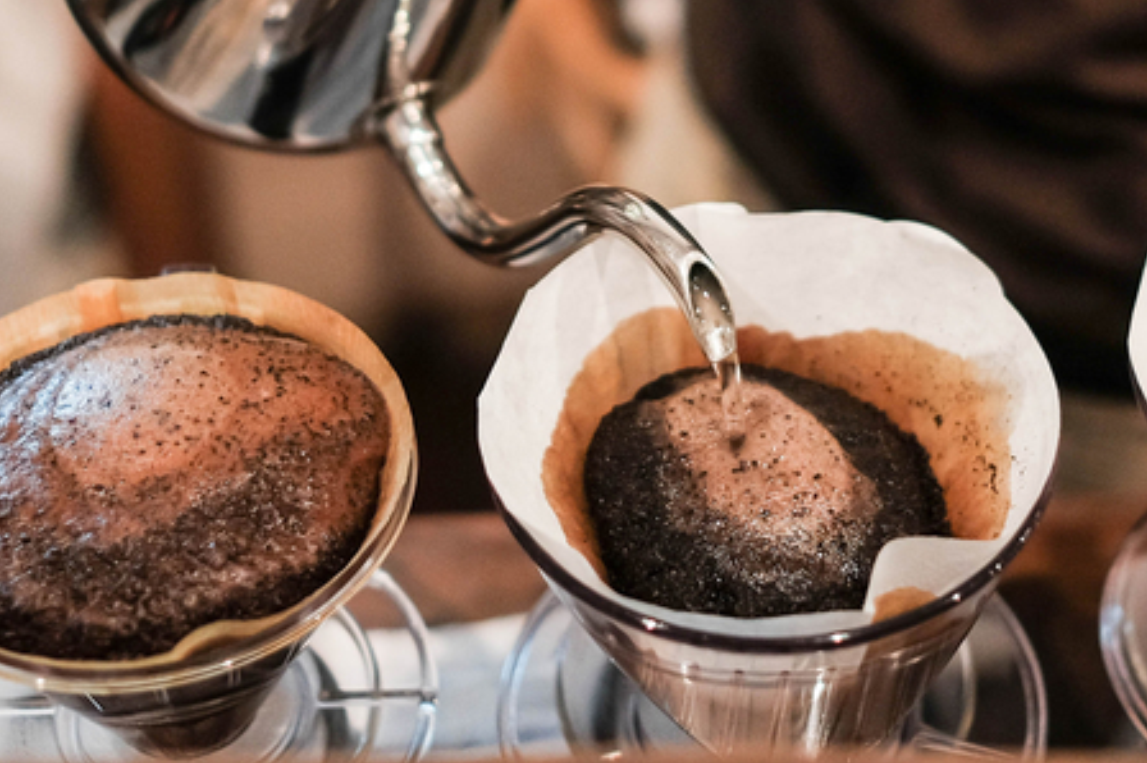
Prompt: which one is more distant the glass dripper at <208, 656> or the dripper base ring at <631, 720>
Response: the dripper base ring

Prompt: From the camera, how far is the white paper filter at <789, 303>?
Response: 46.1 cm

Prompt: What's the distance to the spot at pixel <6, 556> from the camera position?
Response: 41.0 cm

